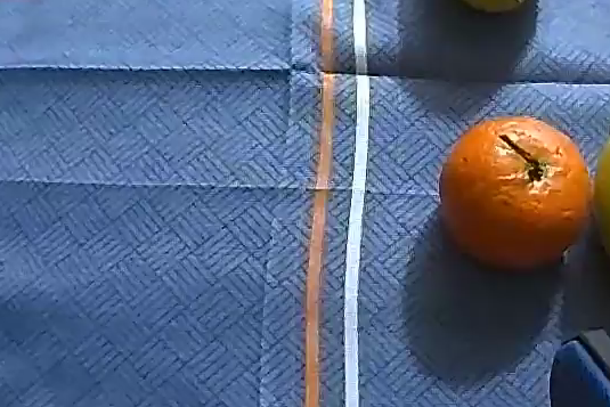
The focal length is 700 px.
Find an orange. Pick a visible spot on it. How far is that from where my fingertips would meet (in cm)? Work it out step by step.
Where the fingertips would meet: at (251, 306), depth ≈ 13.1 cm
Orange: at (511, 185), depth ≈ 14.9 cm
Forward = object depth - fingertip depth = 14.9 - 13.1 = 1.8 cm
Right of the fingertips ≈ 5.8 cm
Down from the fingertips ≈ -2.1 cm
Total distance = sqrt(forward^2 + right^2 + down^2) = sqrt(1.8^2 + 5.8^2 + (-2.1)^2) = 6.4 cm
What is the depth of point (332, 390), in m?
0.162
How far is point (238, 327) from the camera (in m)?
0.173
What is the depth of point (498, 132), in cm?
15.7
